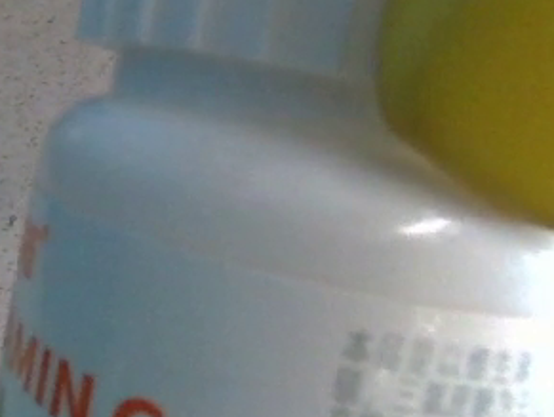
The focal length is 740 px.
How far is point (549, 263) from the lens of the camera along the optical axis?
0.146 feet

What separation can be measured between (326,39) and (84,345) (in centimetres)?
2.4

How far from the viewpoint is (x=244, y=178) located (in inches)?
1.65

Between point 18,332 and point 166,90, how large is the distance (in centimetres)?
2.0

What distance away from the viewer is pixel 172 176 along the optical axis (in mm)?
43

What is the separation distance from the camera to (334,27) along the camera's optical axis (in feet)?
0.133

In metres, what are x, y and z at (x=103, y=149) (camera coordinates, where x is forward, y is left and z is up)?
(0.045, 0.011, 0.004)

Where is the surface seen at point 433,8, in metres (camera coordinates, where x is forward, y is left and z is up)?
(0.036, -0.007, 0.009)

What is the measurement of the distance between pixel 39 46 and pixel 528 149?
0.448 meters

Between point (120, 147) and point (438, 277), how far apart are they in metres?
0.020

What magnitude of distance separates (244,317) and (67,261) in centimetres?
1.3

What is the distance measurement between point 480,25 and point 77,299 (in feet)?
0.093

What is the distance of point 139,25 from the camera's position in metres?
0.046

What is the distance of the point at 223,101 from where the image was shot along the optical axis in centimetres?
4.4

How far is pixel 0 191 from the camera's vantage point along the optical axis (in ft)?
1.147

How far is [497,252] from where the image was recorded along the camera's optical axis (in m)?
0.043

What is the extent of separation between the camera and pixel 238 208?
0.137 feet

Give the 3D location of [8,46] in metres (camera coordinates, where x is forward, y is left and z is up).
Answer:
(0.438, 0.167, 0.101)
